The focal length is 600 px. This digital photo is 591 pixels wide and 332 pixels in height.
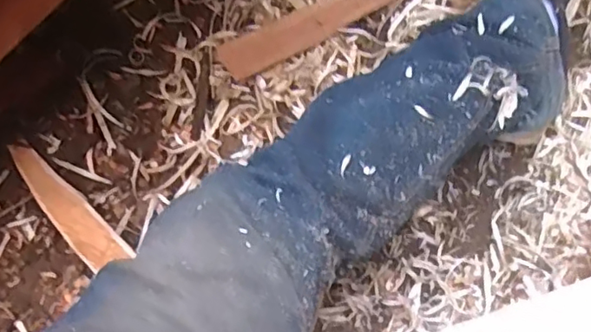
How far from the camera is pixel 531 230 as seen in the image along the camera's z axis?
2.169ft

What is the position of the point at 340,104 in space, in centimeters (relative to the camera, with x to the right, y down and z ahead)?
(3.9, -5.3, 51.3)

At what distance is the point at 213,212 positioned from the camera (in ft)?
1.292

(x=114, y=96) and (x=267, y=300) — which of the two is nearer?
(x=267, y=300)

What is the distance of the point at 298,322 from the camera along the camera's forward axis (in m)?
0.407

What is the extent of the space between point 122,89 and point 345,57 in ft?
0.803

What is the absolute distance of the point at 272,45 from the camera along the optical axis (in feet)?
2.172

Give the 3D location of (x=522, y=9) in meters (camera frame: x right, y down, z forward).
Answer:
(0.215, -0.148, 0.563)

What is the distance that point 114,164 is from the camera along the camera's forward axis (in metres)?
0.631

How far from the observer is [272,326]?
0.388 metres

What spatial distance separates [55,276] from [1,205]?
3.40 inches

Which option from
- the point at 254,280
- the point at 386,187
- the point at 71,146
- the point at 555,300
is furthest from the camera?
the point at 71,146

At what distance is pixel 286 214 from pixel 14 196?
324 millimetres

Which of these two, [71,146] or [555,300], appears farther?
[71,146]

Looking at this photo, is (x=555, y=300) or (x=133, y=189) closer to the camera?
(x=555, y=300)

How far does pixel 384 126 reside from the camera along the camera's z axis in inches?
19.59

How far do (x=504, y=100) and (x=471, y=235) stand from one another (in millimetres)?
155

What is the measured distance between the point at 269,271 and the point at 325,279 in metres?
0.053

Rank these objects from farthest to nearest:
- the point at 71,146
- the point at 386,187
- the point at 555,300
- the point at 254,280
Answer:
the point at 71,146 → the point at 386,187 → the point at 254,280 → the point at 555,300

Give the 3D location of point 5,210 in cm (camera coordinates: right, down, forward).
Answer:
(-28.1, 4.3, 59.6)

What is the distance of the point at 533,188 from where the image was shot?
2.221ft

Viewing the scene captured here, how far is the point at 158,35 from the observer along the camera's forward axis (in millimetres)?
666

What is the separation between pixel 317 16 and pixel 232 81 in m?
0.120
